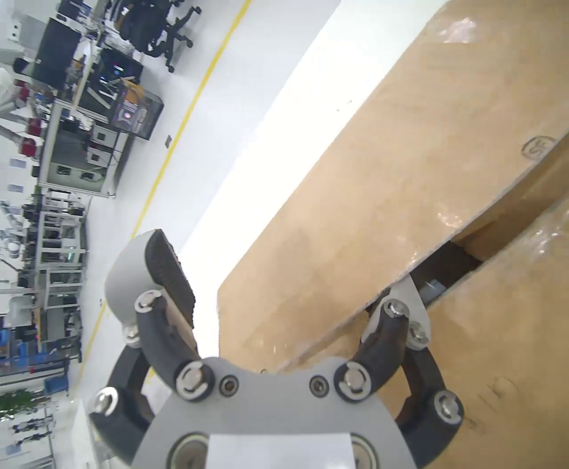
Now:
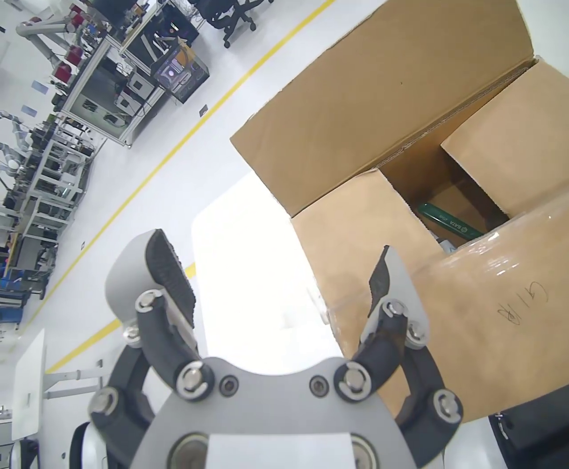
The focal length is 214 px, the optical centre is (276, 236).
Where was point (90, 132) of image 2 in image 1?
[75, 193]
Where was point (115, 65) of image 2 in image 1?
[77, 123]
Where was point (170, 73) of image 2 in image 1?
[127, 115]
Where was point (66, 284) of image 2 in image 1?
[97, 343]
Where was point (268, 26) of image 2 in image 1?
[204, 37]
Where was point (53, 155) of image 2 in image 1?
[49, 225]
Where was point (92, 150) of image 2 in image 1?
[83, 209]
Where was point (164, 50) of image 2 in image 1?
[113, 96]
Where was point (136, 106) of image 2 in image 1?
[107, 157]
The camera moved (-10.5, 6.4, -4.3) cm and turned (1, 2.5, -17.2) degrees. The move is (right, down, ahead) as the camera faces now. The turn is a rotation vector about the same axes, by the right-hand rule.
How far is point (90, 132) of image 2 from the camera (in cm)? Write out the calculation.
Same point in image 1: (75, 193)
Lens distortion: too large to triangulate
Depth by eye ~ 423.8 cm
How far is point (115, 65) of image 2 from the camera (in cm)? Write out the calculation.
Same point in image 1: (77, 123)
Lens distortion: too large to triangulate
Depth by eye ~ 261.4 cm
